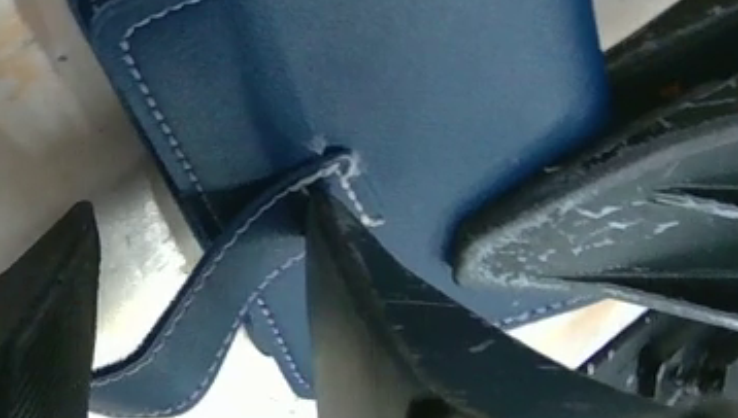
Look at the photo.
Q: Of the point at 516,326 and the point at 504,9, is the latter farther from the camera?
A: Nope.
Q: How far off is the point at 130,77 from whoever took this picture (cm)?
A: 12.2 cm.
Q: Which is closest to the camera between the point at 520,180 and the point at 357,250?
A: The point at 357,250.
Q: Which sits further from the lens, the point at 365,328 or the point at 553,7?
A: The point at 553,7.
